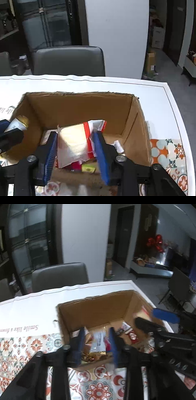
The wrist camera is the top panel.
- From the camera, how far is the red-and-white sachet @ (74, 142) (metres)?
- Estimated at 0.12 m.
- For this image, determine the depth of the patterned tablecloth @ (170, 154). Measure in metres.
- 0.29 m or so.
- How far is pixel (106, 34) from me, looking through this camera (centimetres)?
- Somewhere near 114 cm.
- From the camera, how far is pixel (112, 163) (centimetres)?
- Pixel (112, 163) sits about 8 cm away.
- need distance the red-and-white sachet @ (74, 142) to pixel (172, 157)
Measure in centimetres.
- Estimated: 32 cm.
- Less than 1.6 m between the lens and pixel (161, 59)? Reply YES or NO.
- NO
